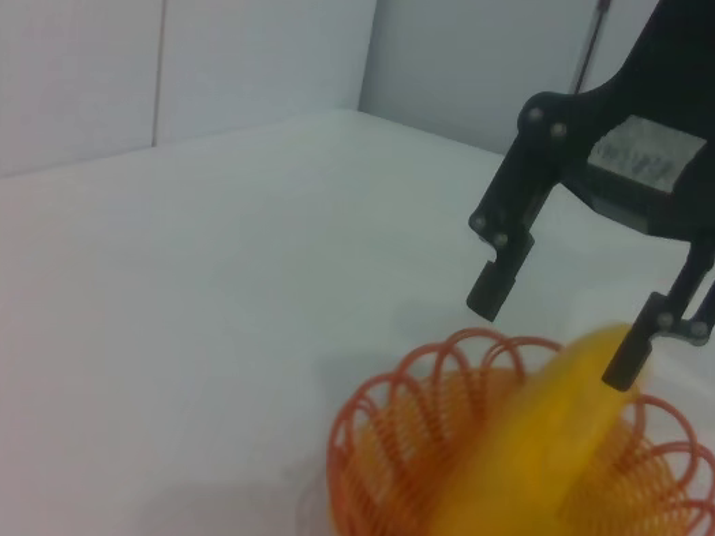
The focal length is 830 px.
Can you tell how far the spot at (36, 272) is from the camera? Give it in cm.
46.1 cm
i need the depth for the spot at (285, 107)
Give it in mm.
860 mm
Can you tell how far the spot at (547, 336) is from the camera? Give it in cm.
51.4 cm
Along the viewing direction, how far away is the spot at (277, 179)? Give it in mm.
691 mm
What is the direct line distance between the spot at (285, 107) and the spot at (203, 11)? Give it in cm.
18.1 cm
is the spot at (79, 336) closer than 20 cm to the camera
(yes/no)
no
